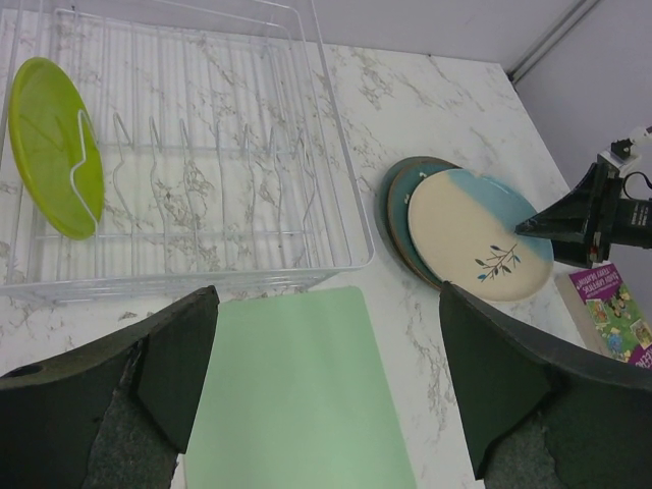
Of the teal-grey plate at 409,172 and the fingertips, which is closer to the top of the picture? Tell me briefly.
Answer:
The teal-grey plate at 409,172 is nearer the top of the picture than the fingertips.
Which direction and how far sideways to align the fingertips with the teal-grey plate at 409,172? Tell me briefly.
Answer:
Something like 11.0 centimeters to the right.
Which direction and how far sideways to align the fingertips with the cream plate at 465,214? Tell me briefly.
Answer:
Something like 18.6 centimeters to the right.
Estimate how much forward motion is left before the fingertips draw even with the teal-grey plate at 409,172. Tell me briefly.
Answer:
Something like 35.7 centimeters.
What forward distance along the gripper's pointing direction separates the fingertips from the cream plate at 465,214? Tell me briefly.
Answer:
30.5 centimeters.
